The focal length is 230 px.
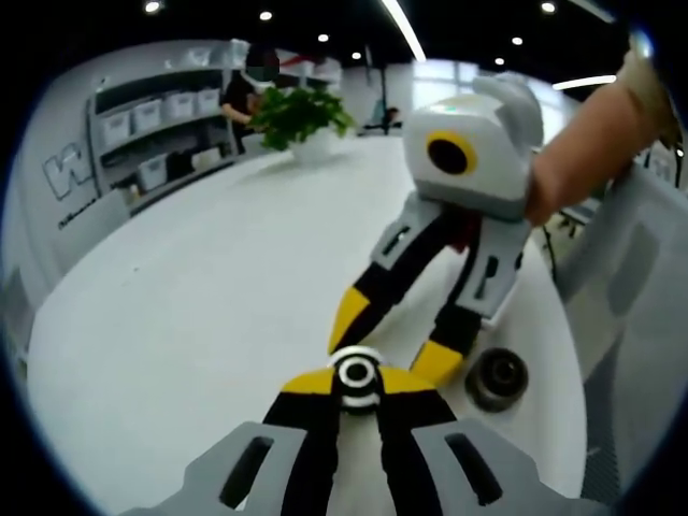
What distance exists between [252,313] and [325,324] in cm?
7.0

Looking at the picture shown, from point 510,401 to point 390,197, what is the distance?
37.2 cm

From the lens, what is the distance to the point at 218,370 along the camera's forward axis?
0.463ft

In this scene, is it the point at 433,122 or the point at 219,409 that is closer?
the point at 433,122

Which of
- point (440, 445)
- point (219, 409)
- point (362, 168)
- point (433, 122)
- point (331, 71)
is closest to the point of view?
point (440, 445)

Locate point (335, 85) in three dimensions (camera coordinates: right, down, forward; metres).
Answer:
(-0.322, -3.443, 3.423)

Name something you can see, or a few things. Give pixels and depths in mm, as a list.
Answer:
- wheel (357, 373): 125 mm

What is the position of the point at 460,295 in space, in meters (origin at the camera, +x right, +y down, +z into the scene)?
(0.058, 0.017, 0.112)

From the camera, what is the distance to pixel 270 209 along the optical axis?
1.309 ft

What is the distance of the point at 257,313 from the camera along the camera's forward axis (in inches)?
7.51

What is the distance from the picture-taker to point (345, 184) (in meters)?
0.49

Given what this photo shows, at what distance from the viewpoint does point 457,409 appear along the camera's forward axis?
0.367ft

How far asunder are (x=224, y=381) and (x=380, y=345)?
12.1 cm

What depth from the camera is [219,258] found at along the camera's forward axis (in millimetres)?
271

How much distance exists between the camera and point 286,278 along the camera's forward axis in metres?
0.23

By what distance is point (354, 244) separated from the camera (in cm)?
27.5

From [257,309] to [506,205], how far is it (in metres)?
0.21
